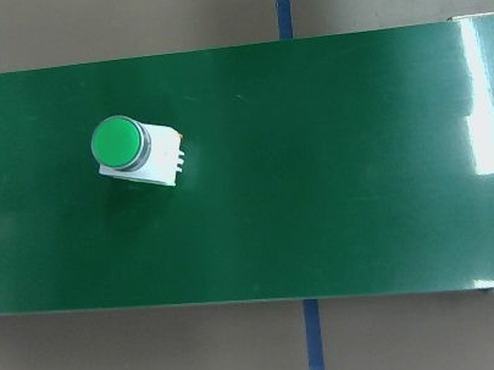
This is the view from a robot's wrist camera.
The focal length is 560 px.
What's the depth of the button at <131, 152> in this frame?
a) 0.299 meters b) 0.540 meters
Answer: a
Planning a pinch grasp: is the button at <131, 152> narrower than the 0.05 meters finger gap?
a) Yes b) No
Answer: a
